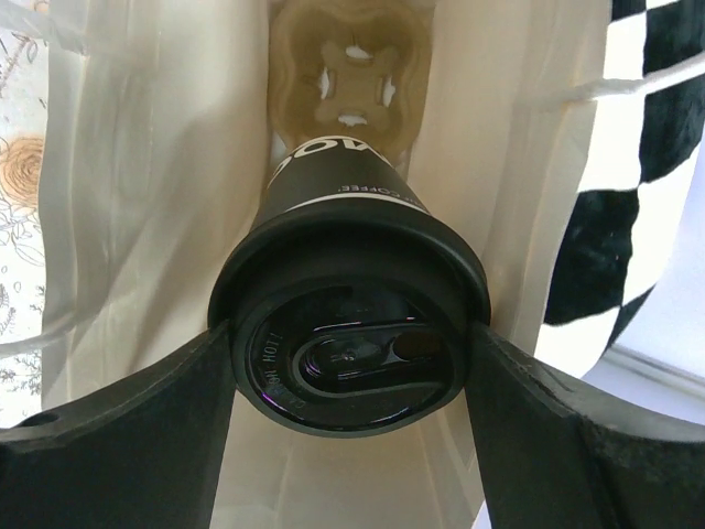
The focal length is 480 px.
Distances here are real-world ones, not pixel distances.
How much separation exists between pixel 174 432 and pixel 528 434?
0.228ft

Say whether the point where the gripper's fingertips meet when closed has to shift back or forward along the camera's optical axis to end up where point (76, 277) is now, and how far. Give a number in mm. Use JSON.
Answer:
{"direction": "forward", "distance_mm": 123}

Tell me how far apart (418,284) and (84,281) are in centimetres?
22.8

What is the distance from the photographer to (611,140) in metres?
0.408

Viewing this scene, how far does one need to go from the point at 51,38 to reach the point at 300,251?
23.4 centimetres

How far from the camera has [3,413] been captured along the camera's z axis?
298 millimetres

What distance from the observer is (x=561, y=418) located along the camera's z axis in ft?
0.250

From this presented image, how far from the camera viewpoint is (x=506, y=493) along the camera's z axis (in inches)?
4.09

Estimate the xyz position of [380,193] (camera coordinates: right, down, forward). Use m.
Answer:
(0.008, -0.020, 0.137)

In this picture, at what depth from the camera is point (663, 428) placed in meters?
0.066

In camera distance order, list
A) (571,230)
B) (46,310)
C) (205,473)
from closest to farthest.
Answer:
(205,473) → (46,310) → (571,230)

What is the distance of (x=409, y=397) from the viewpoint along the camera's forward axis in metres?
0.139

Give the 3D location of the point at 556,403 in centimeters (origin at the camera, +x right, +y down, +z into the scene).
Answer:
(3.5, 2.4, 8.1)

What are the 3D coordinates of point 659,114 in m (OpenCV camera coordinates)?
(0.266, -0.130, 0.410)

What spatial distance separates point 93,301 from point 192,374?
21.2 cm

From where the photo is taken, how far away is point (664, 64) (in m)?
0.393

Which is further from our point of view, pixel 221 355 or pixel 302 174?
pixel 302 174

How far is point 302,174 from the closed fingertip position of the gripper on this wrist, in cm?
5.6

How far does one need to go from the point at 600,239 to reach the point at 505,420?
1.366ft

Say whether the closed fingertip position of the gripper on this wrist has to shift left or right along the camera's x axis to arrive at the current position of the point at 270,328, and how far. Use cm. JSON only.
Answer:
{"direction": "left", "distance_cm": 2.1}

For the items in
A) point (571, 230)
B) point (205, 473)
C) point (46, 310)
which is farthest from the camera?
point (571, 230)

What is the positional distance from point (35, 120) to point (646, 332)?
832 mm

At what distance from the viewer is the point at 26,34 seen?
0.823 ft

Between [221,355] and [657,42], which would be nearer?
[221,355]

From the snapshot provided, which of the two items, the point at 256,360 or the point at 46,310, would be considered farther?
the point at 46,310

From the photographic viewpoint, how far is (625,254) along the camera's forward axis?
478mm

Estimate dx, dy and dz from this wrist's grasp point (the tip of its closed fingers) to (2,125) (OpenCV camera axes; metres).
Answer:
(-0.188, -0.095, 0.106)
